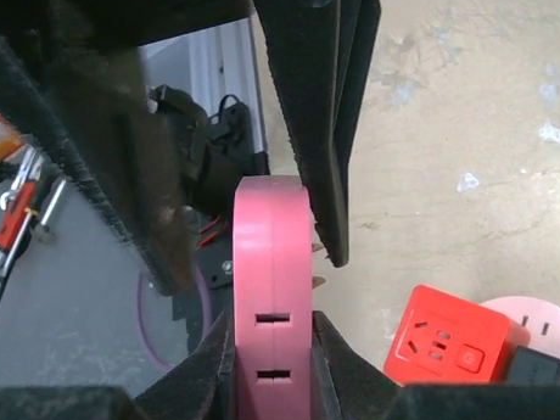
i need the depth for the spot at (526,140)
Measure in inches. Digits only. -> 15.7
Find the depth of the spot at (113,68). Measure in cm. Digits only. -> 12.4
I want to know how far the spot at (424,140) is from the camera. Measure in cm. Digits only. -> 45.0
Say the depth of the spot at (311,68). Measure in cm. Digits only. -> 10.6
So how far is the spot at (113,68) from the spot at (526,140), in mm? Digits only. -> 357
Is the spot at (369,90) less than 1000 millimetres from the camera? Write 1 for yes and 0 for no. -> 1
